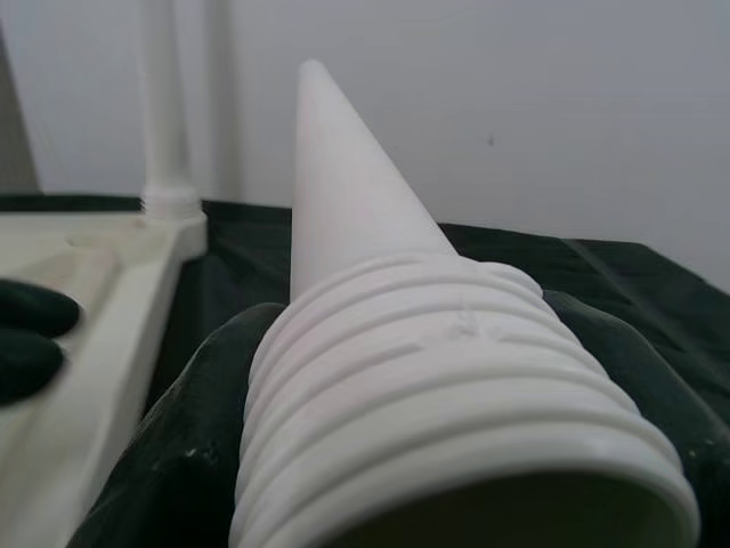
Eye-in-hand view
- Point (321, 297) is how far from point (110, 279) in inches?
- approx. 13.7 inches
- I'd like to know which is nearer the camera: the white post at (171, 113) or point (333, 407).
- point (333, 407)
- What is the distance between the camera and point (621, 352) in inches?
- approx. 2.8 inches
- distance camera point (185, 287)
Use inches.
- approx. 14.5 inches
- Could you estimate how far point (321, 297) is from the camera in inches?
- approx. 2.6 inches
- From the camera's point of view, is point (621, 260) or point (110, 279) farther away?
- point (621, 260)
